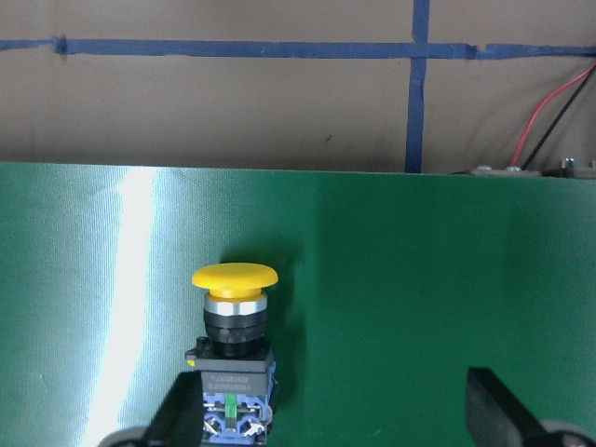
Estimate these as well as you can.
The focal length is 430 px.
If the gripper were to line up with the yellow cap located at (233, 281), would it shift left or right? Left.
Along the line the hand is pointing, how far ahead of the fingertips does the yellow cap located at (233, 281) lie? 37mm.
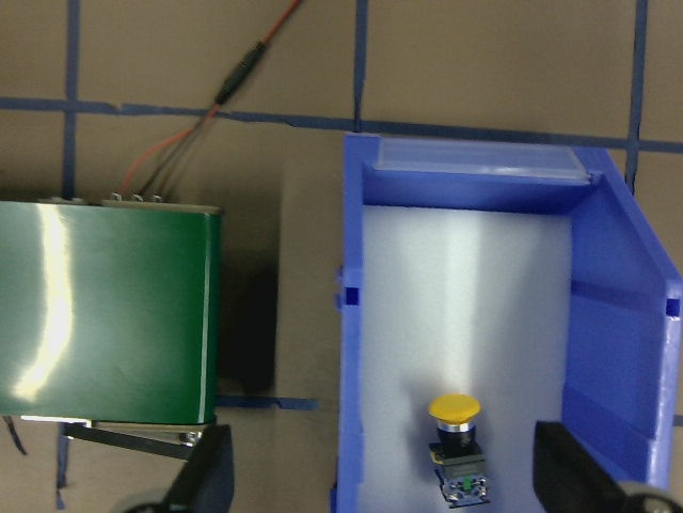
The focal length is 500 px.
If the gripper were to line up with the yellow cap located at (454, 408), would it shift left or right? Right.
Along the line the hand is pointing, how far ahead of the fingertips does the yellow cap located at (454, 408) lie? 214mm.
